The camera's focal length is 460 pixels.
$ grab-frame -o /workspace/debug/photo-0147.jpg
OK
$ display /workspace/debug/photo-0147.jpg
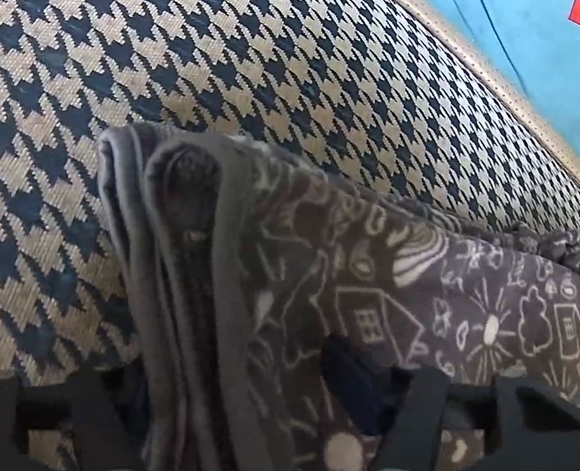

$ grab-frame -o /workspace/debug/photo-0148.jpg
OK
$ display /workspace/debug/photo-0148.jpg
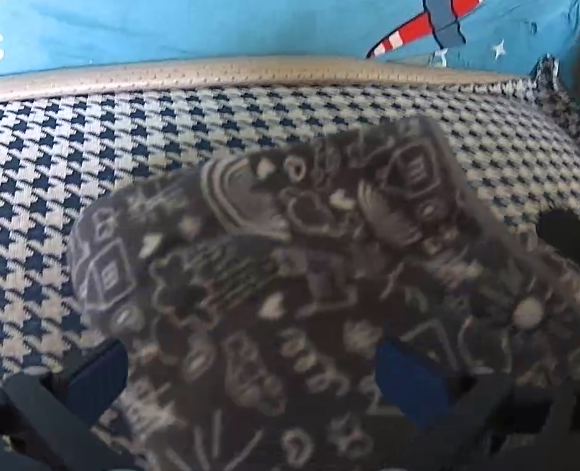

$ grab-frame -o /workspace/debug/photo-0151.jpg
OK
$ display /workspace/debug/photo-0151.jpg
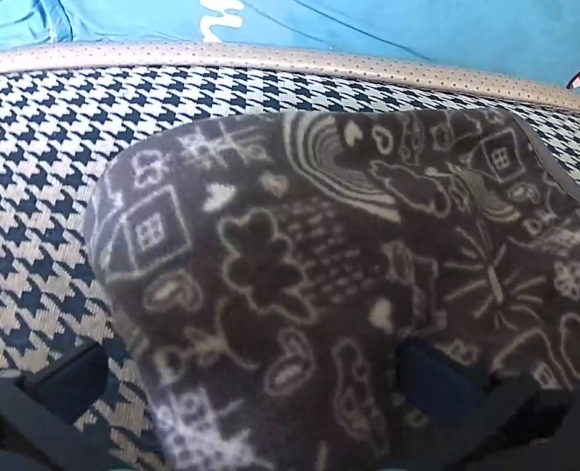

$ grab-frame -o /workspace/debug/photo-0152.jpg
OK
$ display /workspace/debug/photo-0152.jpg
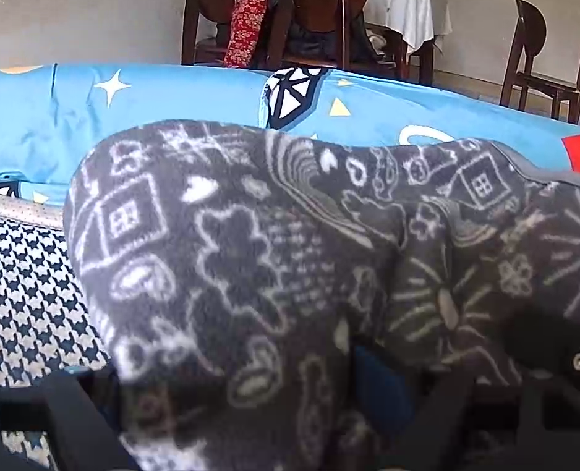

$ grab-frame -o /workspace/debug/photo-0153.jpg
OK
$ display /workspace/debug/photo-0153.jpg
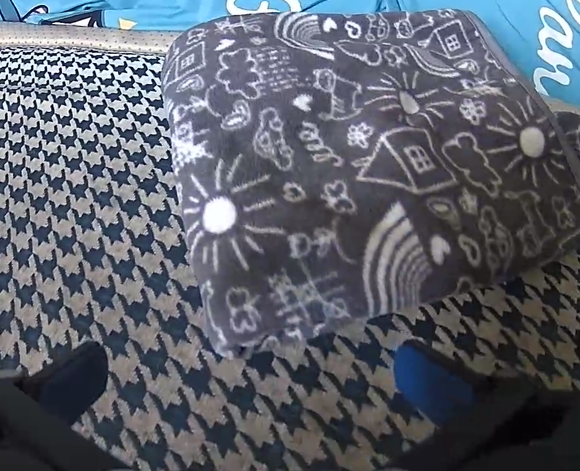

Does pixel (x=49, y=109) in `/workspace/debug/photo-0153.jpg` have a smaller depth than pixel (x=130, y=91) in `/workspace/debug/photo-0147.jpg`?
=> No
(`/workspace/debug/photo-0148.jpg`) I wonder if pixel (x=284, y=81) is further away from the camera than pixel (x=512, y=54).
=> No
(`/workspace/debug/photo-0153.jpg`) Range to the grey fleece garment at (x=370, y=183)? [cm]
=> 21.9 centimetres
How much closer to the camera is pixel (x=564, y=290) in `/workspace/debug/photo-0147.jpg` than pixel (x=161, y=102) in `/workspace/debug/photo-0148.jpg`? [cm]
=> 10.8 centimetres
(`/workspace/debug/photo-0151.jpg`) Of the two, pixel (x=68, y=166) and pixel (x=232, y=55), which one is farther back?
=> Pixel (x=232, y=55)
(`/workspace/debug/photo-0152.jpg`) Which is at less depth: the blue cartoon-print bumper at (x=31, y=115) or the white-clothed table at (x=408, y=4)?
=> The blue cartoon-print bumper
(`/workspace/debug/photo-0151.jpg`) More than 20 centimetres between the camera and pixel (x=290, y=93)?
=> Yes
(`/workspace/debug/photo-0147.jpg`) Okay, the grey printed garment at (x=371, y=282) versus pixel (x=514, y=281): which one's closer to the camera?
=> The grey printed garment at (x=371, y=282)
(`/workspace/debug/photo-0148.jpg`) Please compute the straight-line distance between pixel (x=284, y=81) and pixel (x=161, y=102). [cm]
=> 12.3 centimetres
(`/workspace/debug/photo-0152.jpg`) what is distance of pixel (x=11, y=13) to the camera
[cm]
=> 112.9 centimetres
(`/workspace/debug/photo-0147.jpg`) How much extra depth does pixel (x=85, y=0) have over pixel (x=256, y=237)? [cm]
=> 4.3 centimetres
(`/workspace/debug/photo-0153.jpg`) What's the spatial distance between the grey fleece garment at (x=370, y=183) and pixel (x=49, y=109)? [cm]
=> 31.9 centimetres
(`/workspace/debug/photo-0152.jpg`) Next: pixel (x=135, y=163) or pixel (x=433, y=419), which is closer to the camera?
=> Pixel (x=433, y=419)
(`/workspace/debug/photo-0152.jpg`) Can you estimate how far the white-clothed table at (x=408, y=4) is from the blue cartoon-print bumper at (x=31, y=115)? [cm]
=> 164.4 centimetres
